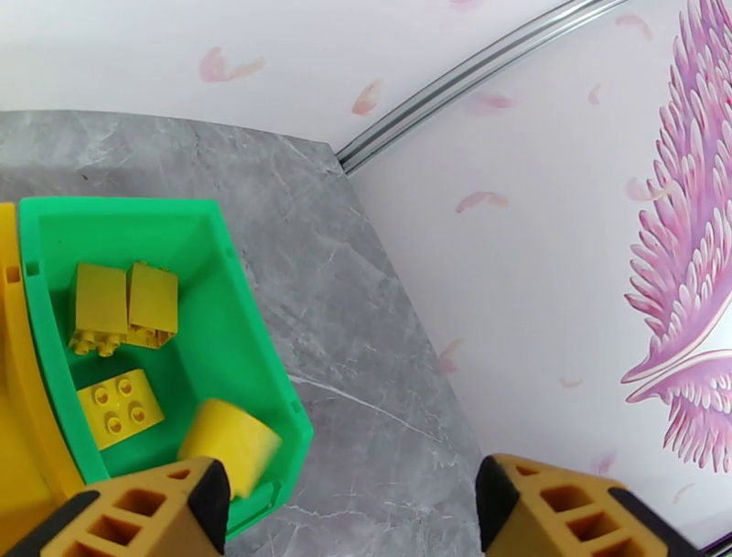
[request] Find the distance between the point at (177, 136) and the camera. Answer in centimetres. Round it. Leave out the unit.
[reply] 31
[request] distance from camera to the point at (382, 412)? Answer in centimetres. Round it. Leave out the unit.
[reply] 37
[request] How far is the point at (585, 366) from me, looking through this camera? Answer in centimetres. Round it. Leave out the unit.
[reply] 47
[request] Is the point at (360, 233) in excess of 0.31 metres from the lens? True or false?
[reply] true
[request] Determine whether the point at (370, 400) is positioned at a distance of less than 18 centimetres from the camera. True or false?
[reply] false
